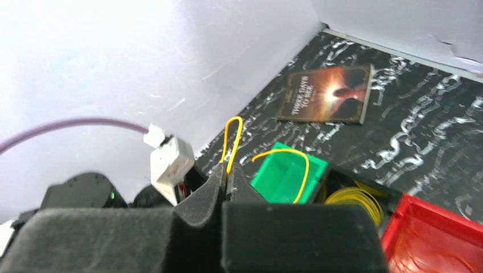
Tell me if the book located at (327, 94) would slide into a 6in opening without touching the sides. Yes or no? No.
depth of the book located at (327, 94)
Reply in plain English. Somewhere near 23.0in.
